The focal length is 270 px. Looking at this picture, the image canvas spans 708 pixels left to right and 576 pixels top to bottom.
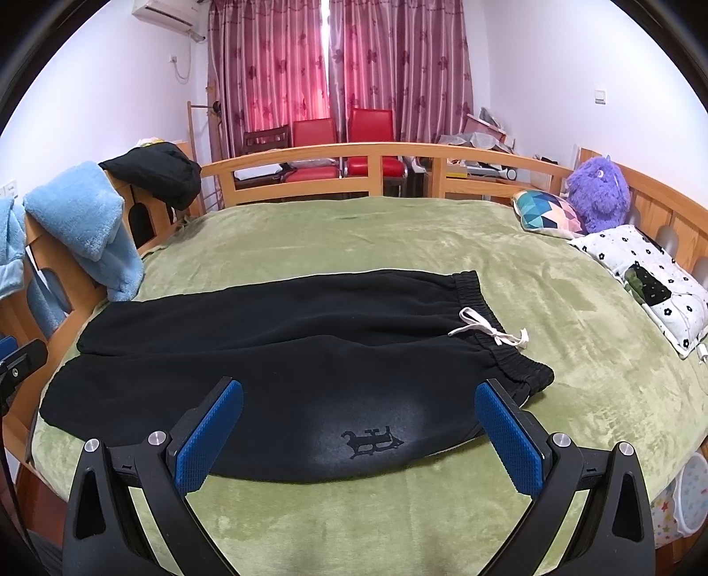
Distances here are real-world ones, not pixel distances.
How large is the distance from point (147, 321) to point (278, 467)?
0.460m

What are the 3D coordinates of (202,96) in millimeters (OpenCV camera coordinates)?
(-1450, -1893, 1659)

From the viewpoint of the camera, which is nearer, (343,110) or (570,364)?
(570,364)

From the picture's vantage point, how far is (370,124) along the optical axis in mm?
1850

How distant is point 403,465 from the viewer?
27.3 cm

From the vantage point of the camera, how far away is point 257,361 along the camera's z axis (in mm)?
368

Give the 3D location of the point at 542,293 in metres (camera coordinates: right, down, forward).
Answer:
(0.431, -0.021, 0.539)

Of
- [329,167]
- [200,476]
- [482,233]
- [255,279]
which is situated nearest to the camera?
[200,476]

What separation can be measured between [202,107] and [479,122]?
234.6 centimetres

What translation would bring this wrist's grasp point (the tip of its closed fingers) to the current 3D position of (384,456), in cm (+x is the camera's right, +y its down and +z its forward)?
(2.6, 13.3, 13.8)

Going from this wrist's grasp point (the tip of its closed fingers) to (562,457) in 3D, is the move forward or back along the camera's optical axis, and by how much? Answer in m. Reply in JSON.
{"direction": "back", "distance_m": 0.074}

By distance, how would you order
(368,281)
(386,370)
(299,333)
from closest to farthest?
(386,370), (299,333), (368,281)

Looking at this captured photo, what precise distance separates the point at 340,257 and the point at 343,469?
53.2 cm

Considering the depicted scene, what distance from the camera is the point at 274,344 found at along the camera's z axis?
1.258 feet

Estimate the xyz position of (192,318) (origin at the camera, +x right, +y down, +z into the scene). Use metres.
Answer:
(-0.343, 0.033, 0.486)

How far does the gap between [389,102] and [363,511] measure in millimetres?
2528

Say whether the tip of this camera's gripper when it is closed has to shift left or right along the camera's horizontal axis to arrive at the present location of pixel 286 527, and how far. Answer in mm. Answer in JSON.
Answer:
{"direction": "left", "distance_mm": 79}

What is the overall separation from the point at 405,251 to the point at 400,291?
0.228 metres

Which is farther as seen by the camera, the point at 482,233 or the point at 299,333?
the point at 482,233

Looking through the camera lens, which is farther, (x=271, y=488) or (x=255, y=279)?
(x=255, y=279)

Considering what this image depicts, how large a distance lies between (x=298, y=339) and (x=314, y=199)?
884 mm

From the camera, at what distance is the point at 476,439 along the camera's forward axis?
29.6 cm

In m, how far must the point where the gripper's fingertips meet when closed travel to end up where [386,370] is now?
0.245

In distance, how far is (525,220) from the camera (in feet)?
2.890

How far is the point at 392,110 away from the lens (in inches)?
74.77

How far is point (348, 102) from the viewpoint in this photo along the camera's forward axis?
1.848 m

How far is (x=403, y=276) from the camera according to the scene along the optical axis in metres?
0.541
